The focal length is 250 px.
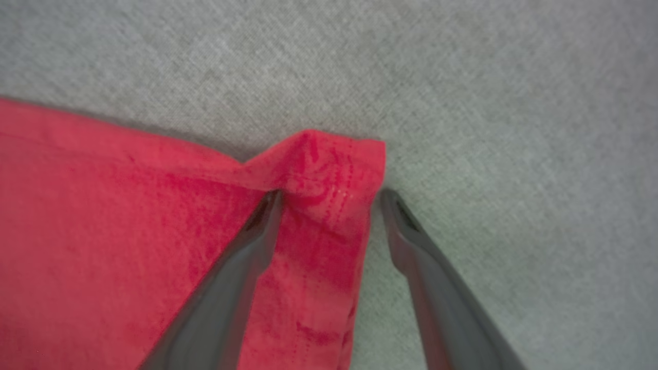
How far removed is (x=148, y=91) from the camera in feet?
0.244

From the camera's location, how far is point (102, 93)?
74 mm

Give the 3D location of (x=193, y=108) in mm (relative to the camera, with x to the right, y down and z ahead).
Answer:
(-41, -23, 77)

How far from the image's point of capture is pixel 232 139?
3.17 inches

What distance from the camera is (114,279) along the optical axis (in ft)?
0.306

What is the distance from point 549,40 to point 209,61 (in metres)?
0.111

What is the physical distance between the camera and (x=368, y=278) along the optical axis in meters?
0.103

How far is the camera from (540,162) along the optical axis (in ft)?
0.308

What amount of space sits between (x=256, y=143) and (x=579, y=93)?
11.8 centimetres

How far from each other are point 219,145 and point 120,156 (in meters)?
0.032

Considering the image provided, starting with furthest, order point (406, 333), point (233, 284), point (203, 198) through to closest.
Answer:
point (406, 333)
point (203, 198)
point (233, 284)

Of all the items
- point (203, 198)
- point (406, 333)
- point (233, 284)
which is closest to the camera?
point (233, 284)

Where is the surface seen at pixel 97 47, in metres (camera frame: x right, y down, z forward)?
(-0.067, -0.039, 0.070)

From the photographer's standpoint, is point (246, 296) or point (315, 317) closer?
point (246, 296)

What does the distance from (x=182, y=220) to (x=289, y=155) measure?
0.046 meters

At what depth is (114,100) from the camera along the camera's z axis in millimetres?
75

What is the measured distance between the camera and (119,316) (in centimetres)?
9.8

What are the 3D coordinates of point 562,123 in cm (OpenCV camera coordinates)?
(8.8, -2.2, 9.0)

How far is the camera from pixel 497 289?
112mm

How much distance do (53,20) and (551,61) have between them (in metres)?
0.158

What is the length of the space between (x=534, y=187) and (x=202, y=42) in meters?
0.129

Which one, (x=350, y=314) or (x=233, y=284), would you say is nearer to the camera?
(x=233, y=284)

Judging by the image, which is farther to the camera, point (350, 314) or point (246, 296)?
point (350, 314)
